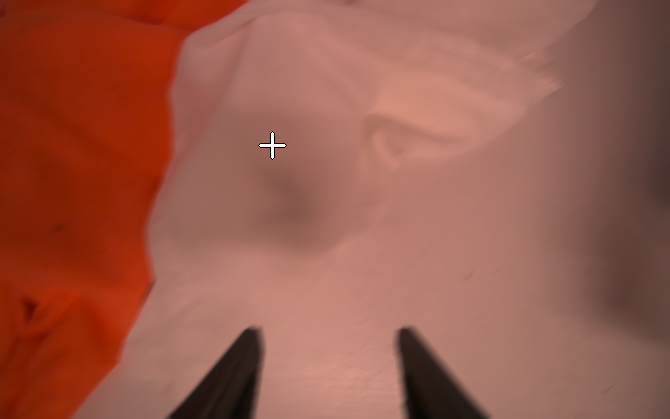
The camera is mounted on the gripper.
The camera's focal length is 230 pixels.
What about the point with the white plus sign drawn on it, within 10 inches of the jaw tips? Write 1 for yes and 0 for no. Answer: 1
